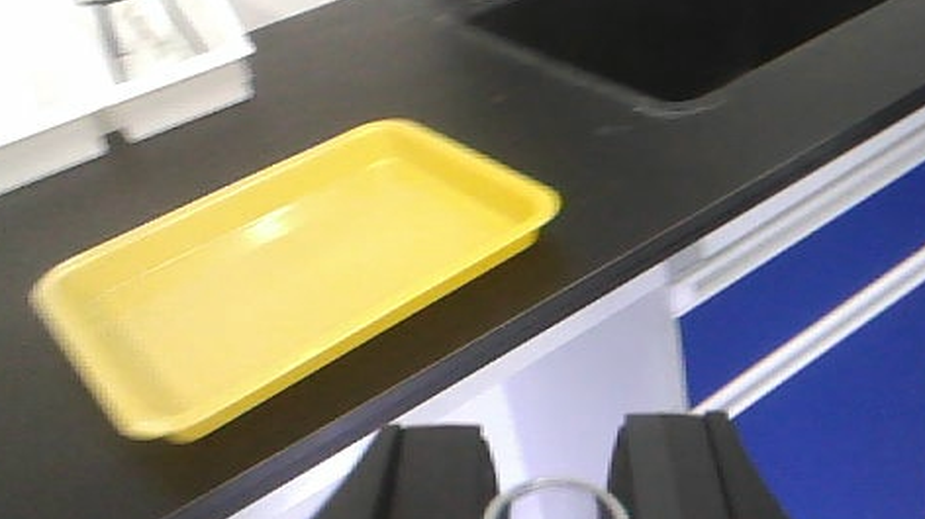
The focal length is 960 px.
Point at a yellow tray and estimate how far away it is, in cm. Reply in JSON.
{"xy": [214, 304], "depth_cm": 72.8}
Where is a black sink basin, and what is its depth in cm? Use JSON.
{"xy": [708, 4], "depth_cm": 139.7}
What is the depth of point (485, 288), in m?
0.689
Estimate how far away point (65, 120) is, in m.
0.933
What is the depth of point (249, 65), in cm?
113.6
